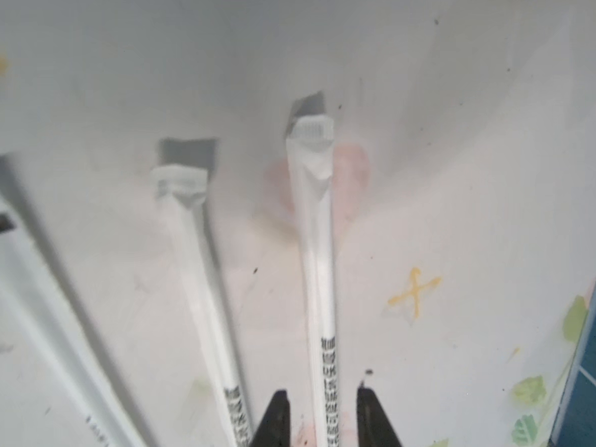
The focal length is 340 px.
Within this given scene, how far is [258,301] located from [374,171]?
0.201ft

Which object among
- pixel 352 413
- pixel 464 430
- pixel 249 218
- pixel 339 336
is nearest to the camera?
pixel 249 218

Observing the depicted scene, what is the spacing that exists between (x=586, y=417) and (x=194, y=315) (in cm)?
37.2

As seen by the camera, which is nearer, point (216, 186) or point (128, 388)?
point (216, 186)

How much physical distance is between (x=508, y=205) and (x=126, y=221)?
0.484ft

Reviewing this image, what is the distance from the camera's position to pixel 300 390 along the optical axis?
0.507ft

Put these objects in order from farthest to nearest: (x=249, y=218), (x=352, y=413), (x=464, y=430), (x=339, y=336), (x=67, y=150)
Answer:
(x=464, y=430), (x=352, y=413), (x=339, y=336), (x=249, y=218), (x=67, y=150)

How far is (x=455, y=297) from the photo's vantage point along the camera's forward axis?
0.519 feet

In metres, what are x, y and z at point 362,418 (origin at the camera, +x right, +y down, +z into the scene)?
(0.016, 0.045, 0.086)

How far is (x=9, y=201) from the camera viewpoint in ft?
0.305

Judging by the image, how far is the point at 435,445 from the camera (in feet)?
0.693

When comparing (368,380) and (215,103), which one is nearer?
(215,103)

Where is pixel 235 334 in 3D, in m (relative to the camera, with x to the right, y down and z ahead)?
(-0.023, 0.039, 0.132)

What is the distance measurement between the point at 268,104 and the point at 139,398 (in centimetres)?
11.1

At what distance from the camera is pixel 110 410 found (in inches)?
5.14

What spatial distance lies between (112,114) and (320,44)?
5.9cm

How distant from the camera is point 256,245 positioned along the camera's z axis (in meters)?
0.118

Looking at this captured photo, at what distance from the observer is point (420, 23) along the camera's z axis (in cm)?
10.0

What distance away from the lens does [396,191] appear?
0.406 ft

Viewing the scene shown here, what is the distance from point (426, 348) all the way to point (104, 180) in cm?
15.4

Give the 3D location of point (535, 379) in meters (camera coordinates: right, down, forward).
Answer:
(0.154, 0.093, 0.214)

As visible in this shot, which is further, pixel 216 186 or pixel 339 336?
pixel 339 336

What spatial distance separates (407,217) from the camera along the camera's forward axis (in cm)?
13.1
